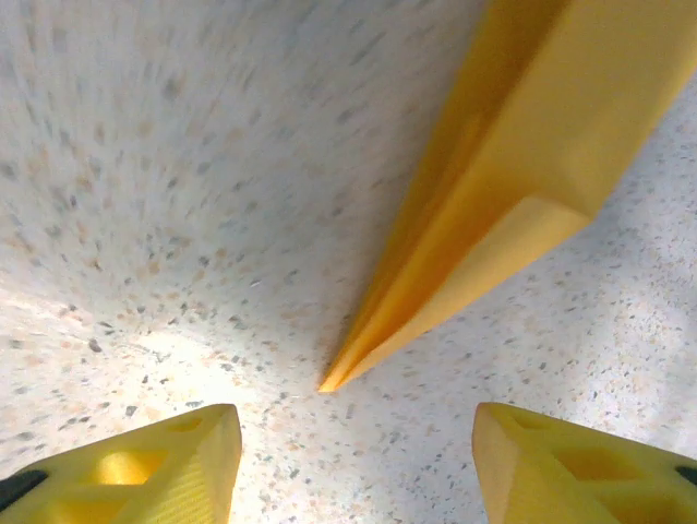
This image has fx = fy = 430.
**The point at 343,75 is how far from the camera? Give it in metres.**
0.118 meters

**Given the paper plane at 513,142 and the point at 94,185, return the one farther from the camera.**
the paper plane at 513,142

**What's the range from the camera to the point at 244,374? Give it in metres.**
0.134 meters

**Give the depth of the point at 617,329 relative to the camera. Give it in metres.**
0.209 meters

